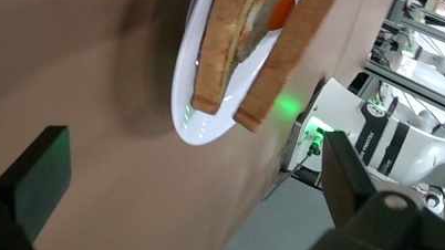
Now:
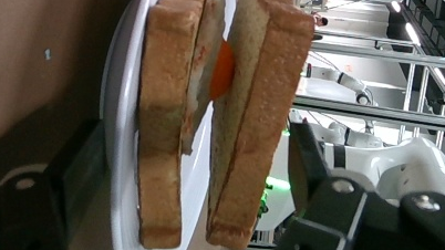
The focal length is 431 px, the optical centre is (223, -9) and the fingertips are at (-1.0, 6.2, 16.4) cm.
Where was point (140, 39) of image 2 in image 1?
out of view
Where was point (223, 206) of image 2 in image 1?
[247, 98]
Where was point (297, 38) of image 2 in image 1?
out of view
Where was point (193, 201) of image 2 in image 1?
[235, 94]
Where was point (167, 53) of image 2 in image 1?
out of view
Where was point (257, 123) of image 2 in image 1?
[282, 49]
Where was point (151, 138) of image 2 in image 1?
[213, 37]
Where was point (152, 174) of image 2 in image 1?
[207, 61]
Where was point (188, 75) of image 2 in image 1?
[249, 5]
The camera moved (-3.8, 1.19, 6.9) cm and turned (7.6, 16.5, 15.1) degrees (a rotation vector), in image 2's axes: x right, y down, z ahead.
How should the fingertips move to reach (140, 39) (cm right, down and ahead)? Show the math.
Same point in image 1: out of view, so can't triangulate
Depth by eye ~ 16.0 cm
Right of the camera = (x - centre x) * depth / focal length = (140 - 223) * 16.0 / 431 = -3.1 cm
Down from the camera = (y - centre y) * depth / focal length = (39 - (-9)) * 16.0 / 431 = 1.8 cm
Offset = (right, down, depth) - fingertips = (-3.1, 1.8, 16.0) - (-1.0, 6.2, 16.4) = (-2.1, -4.4, -0.4) cm
Between the fingers? no
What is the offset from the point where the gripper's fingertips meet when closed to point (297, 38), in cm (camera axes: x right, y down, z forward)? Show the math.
Same point in image 1: out of view, so can't triangulate
Depth by eye ~ 17.6 cm
Right of the camera = (x - centre x) * depth / focal length = (297 - 223) * 17.6 / 431 = 3.0 cm
Down from the camera = (y - centre y) * depth / focal length = (38 - (-9)) * 17.6 / 431 = 1.9 cm
Offset = (right, down, depth) - fingertips = (3.0, 1.9, 17.6) - (-1.0, 6.2, 16.4) = (4.0, -4.3, 1.2) cm
Between the fingers? no
